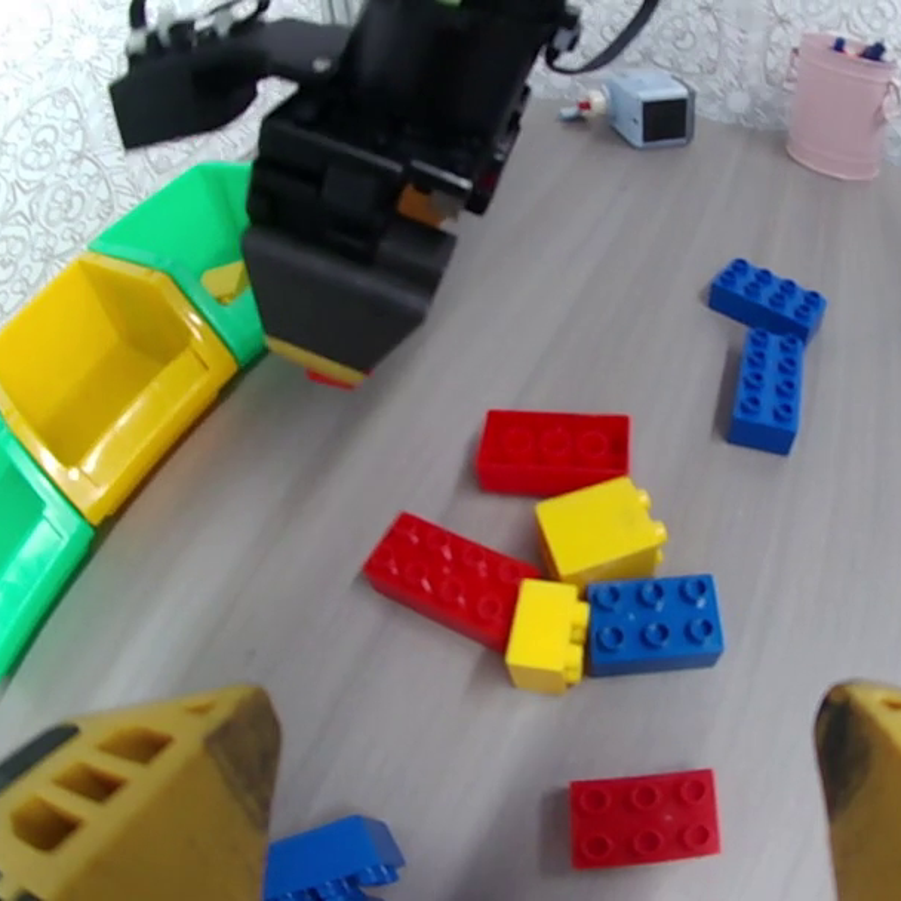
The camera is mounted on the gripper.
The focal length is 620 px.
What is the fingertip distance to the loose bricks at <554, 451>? About 7.0 in.
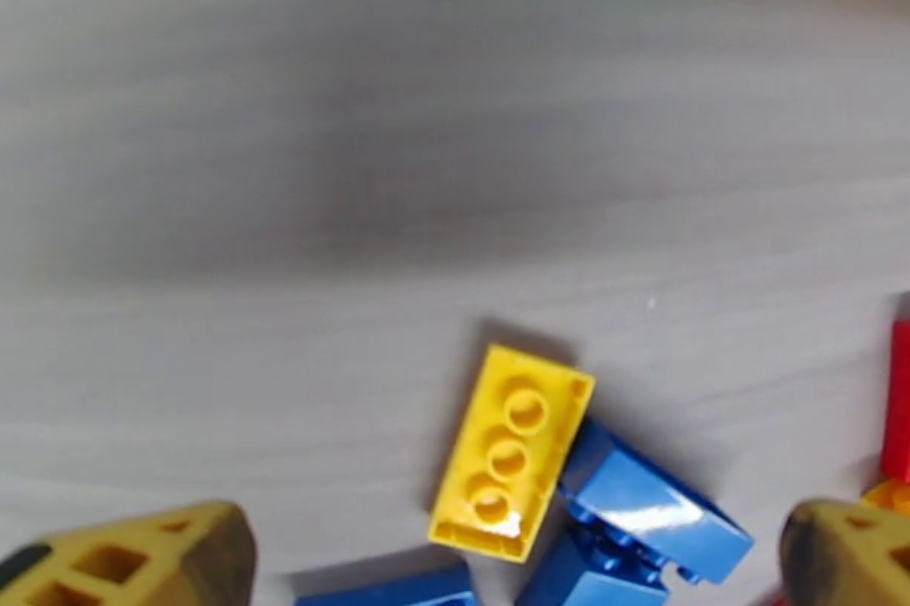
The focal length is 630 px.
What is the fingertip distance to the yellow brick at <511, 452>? About 3.6 in.
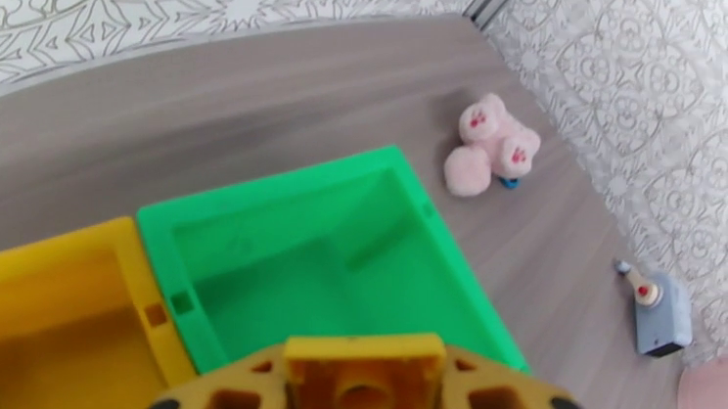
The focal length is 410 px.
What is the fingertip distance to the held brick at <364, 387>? About 0.9 in.
